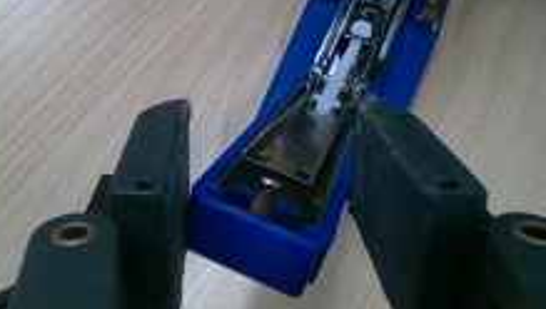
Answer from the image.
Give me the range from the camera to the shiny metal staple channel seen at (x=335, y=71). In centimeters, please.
about 18.9 centimeters

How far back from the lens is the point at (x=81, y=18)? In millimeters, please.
about 230 millimeters

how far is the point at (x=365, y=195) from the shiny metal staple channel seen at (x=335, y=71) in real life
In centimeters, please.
about 9.6 centimeters

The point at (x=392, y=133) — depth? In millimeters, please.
about 91 millimeters

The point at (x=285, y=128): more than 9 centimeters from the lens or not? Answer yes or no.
yes

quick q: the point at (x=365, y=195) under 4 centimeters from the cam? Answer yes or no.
no

